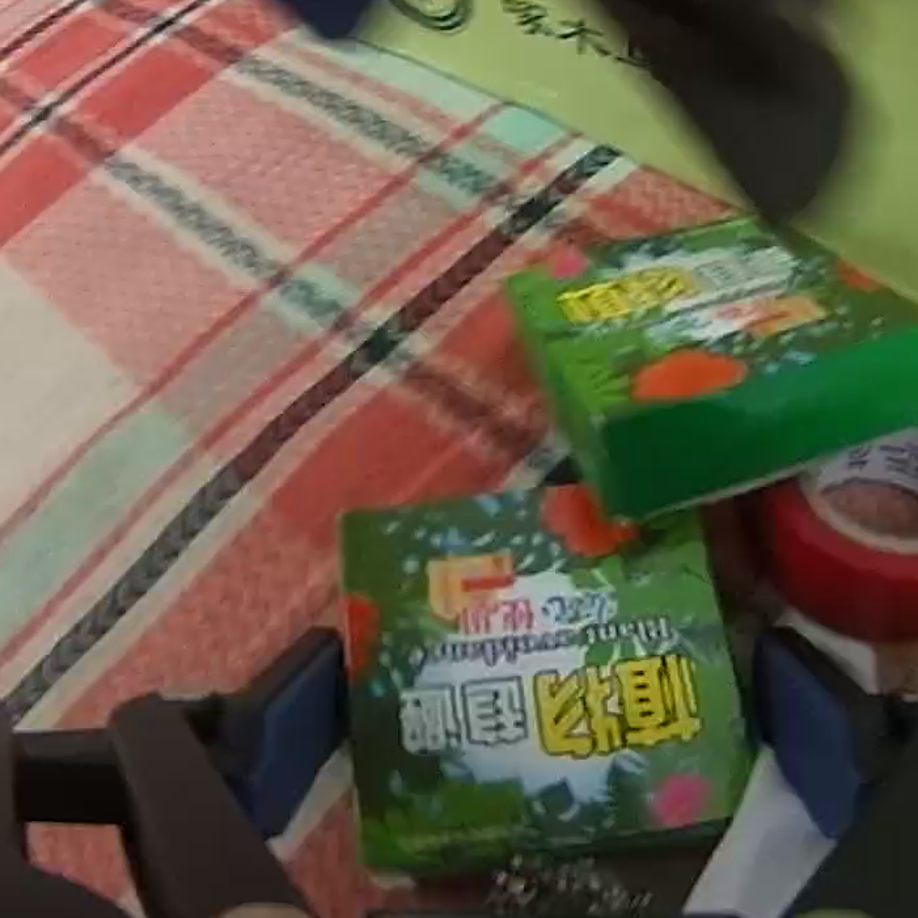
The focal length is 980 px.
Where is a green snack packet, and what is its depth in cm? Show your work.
Location: (541, 673)
Edge pixels: (351, 698), (727, 649)
Size in the image = √((727 − 351)² + (698 − 649)²) = 379 px
Actual size ≈ 5.0 cm
Depth = focal length × actual size ÷ size in the image = 980 × 5.0 ÷ 379 = 12.9 cm
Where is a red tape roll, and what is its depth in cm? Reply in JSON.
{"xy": [854, 579], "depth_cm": 14.5}
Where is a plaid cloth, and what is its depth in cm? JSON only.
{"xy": [46, 283], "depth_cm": 21.8}
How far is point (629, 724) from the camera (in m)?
0.121
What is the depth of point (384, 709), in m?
0.122
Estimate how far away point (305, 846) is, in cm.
14.2
